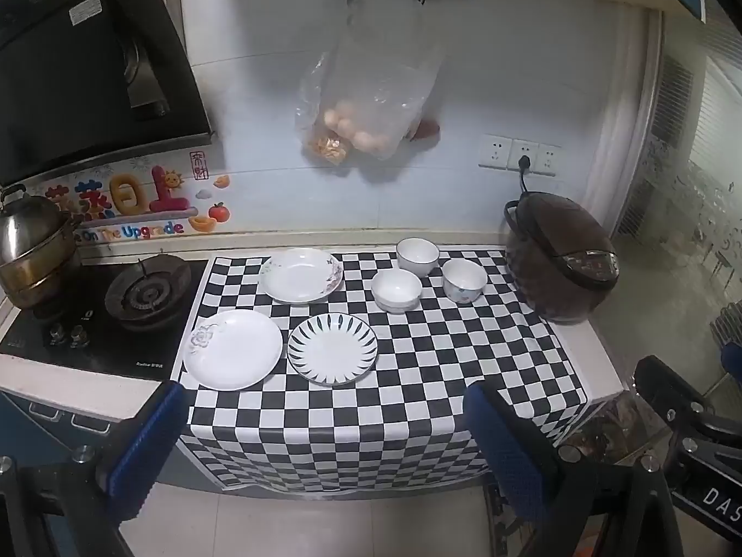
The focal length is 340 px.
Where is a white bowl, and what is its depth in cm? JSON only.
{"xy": [396, 289], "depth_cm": 74.0}
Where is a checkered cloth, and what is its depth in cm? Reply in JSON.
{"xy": [390, 429], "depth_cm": 53.1}
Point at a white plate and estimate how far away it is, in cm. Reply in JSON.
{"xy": [235, 348], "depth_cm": 67.6}
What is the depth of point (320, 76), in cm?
57.4
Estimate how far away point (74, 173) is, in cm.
77.3
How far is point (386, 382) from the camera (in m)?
0.604
